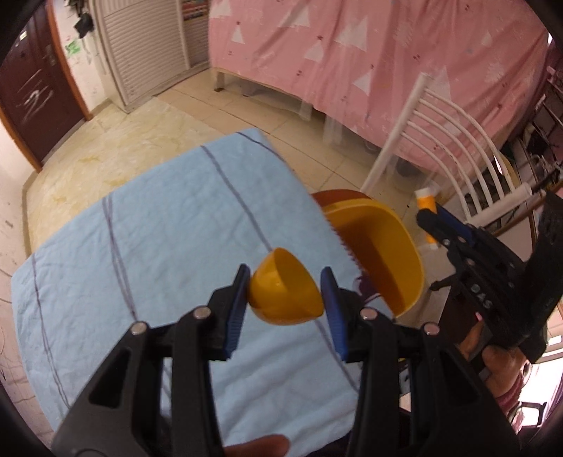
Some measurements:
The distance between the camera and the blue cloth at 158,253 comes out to 20.5 cm.
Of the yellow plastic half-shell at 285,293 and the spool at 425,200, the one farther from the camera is the spool.
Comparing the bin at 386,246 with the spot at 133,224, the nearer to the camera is the spot at 133,224.
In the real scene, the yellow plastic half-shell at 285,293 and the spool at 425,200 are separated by 15.5 cm, point to point.
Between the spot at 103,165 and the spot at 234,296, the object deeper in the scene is the spot at 103,165.
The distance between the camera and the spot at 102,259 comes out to 19.0 cm.
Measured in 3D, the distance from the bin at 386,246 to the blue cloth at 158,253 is 42.2 cm.
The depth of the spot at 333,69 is 95.7 cm.
